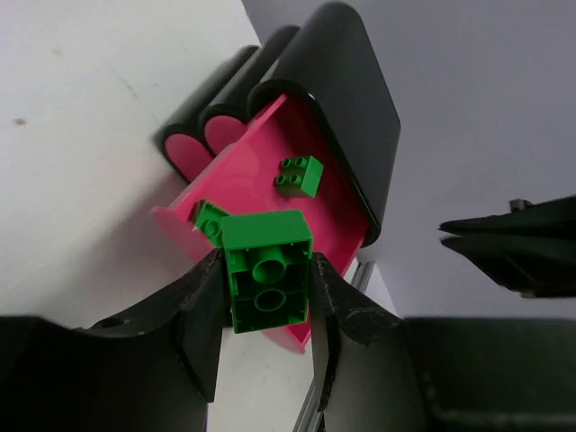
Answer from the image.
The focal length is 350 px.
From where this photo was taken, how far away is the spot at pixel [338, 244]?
Depth: 36.2 cm.
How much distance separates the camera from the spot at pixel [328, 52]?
31.2 cm or so.
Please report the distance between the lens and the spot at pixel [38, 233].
26.5 cm from the camera.
